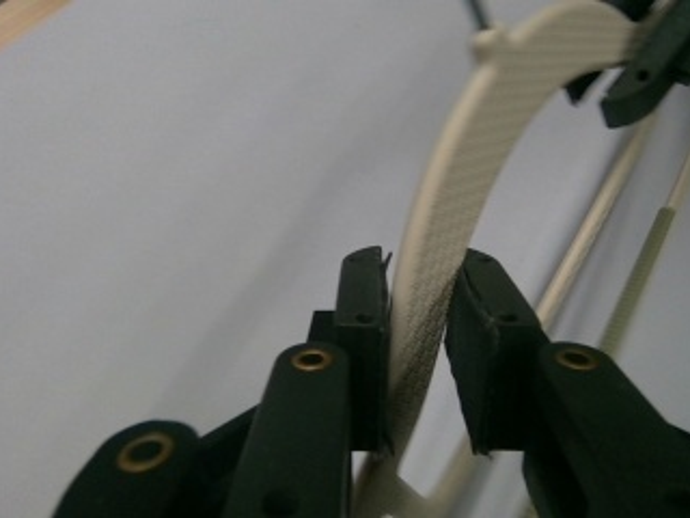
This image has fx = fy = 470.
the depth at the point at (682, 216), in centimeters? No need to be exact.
The estimated depth of the point at (682, 216) from the camera is 22 cm.
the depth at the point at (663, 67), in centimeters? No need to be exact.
The estimated depth of the point at (663, 67) from the camera is 12 cm.
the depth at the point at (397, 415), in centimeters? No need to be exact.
The estimated depth of the point at (397, 415) from the camera is 9 cm.
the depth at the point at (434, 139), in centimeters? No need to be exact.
The estimated depth of the point at (434, 139) from the camera is 26 cm.
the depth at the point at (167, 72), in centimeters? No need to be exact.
The estimated depth of the point at (167, 72) from the camera is 32 cm.
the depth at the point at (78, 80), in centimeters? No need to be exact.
The estimated depth of the point at (78, 80) from the camera is 32 cm.
